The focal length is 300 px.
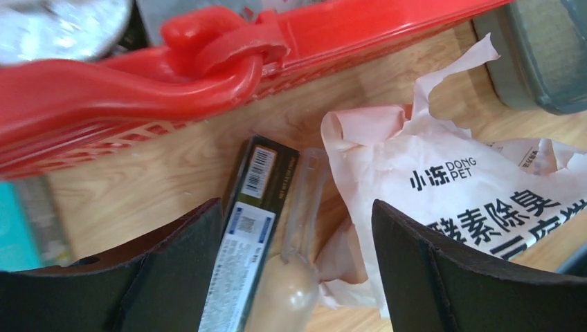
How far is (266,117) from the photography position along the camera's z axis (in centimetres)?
31.5

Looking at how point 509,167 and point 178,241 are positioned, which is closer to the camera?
point 178,241

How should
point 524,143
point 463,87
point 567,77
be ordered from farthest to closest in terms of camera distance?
point 463,87 > point 567,77 > point 524,143

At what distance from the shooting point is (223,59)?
0.067 meters

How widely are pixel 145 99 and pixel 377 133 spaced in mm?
147

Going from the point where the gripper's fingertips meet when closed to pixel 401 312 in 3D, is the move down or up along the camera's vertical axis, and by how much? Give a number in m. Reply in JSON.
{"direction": "down", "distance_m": 0.034}

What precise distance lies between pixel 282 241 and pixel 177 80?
263mm

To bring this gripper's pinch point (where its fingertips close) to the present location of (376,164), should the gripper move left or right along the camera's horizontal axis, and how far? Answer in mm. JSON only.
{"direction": "right", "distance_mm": 49}

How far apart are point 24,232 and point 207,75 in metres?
0.228

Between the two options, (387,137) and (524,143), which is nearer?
(387,137)

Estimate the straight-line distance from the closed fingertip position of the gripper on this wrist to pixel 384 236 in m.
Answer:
0.045

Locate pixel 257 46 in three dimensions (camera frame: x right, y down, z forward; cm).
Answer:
(-0.9, -2.8, 6.8)

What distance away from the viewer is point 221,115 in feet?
0.983

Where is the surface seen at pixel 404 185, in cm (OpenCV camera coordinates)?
(6.7, 1.1, 18.8)

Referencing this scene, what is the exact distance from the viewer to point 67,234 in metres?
0.253

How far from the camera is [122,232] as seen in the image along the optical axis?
0.877ft

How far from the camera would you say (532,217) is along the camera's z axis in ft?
0.643

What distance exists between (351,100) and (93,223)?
28.8 cm

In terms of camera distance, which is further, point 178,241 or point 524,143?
point 524,143

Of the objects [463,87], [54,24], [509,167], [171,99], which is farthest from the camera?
[463,87]

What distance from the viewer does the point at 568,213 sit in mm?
195

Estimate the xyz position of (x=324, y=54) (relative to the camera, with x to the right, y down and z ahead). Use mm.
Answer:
(7, -30, 80)

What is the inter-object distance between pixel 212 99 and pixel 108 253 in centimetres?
5.1

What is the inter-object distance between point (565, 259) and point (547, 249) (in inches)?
1.81

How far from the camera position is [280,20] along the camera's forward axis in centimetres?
7.6

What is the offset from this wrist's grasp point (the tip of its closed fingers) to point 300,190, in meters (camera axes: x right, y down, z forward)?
(0.004, 0.006, 0.175)

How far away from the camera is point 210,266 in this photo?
5.06 inches
